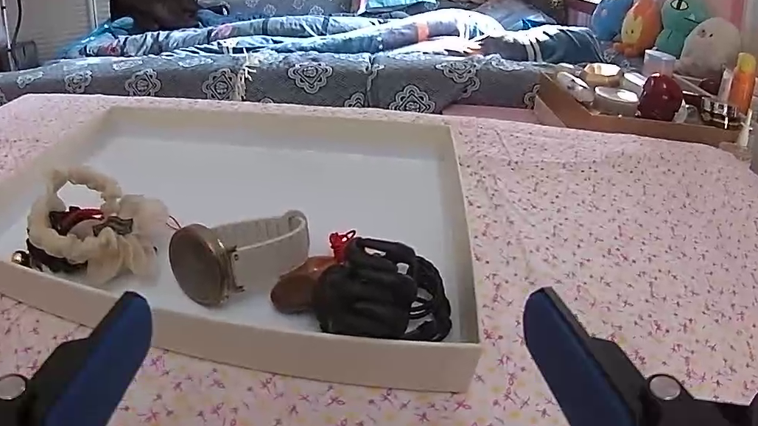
Question: For which would a laser rangefinder at the camera measure a longer light flight time: the watch or the red ornament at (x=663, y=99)?
Answer: The red ornament

Question: If a flash went off at the camera, which object would its light reach last, the watch or the red ornament?
Answer: The red ornament

Question: To drag a cursor across this photo from the red ornament to the watch, which way would you move the mouse, right or left?
Answer: Left

Question: Suppose the lens faces north horizontally: is the red ornament more to the west or east of the image centre?
Answer: East

Question: Viewing this photo on a small screen that starts at the top and scrolls down, which of the watch or the red ornament comes into view last?
Answer: The watch

Question: Suppose a half-photo thumbnail must include the watch. Which half, right or left, should it show?
Answer: Left

